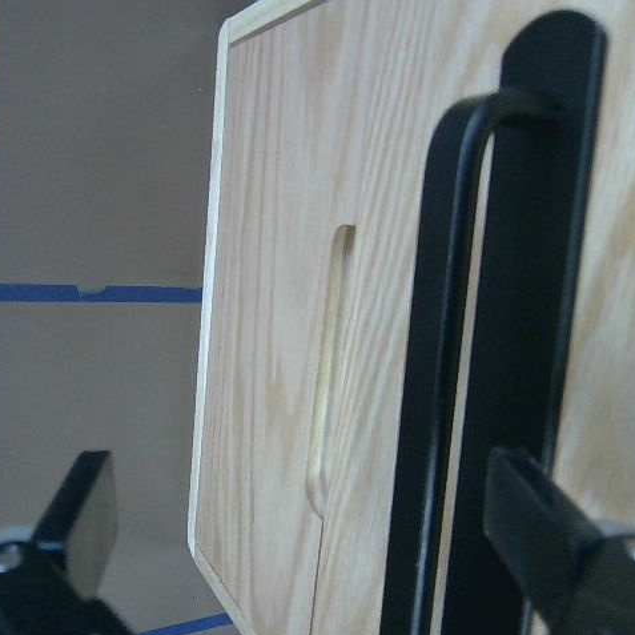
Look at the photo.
(1) For alignment with the long black handle @ (x=438, y=398), would you move the gripper left or right? Use a full sentence.
Solution: The lateral correction needed for the long black handle @ (x=438, y=398) is to the right.
(2) Determine the vertical component, in the gripper camera image, of the long black handle @ (x=438, y=398)'s offset from the gripper's pointing line. Measure in inches. Use a full sentence.
Solution: In end-effector coordinates, the vertical delta from the gripper's pointing axis to the long black handle @ (x=438, y=398) is 0.8 inches up.
